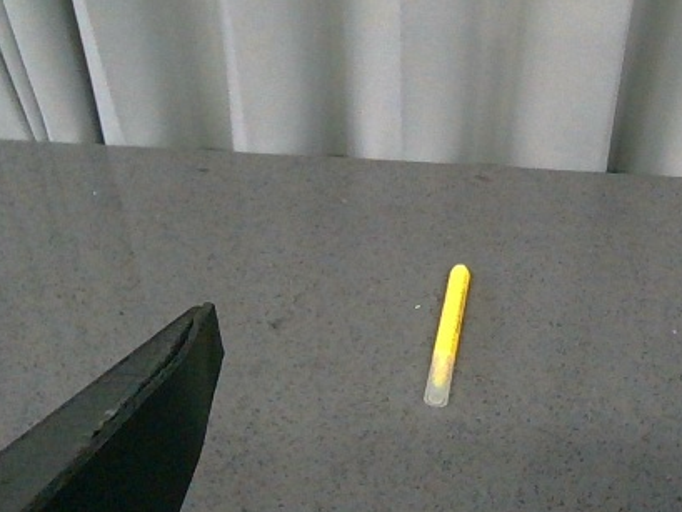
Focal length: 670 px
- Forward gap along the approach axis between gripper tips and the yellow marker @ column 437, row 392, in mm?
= 227
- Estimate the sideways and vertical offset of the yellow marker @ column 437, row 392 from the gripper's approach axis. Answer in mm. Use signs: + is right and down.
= [3, 253]
